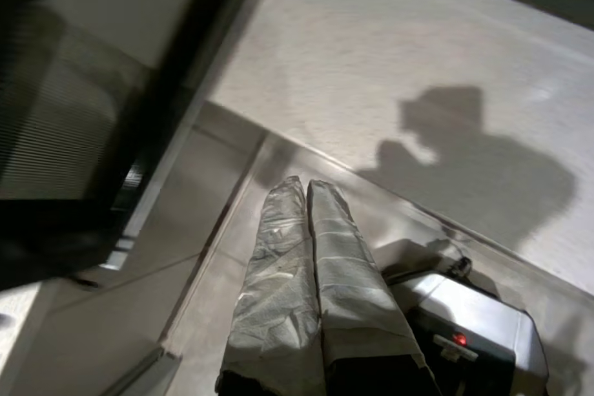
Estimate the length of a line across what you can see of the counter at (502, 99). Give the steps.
Real size ~ 19.4 cm
Edges: (444, 214), (546, 15)
Size in pixels = sqrt((546 - 444)**2 + (214 - 15)**2) = 224 px
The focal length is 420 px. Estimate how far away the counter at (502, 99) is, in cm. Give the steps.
Distance from the camera = focal length * real size / size in pixels = 420 * 19.4 / 224 = 36.4 cm
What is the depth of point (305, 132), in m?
0.406
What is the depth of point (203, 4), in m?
0.374
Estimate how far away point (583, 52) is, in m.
0.365
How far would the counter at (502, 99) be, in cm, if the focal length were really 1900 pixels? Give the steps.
Distance from the camera = focal length * real size / size in pixels = 1900 * 19.4 / 224 = 164.6 cm
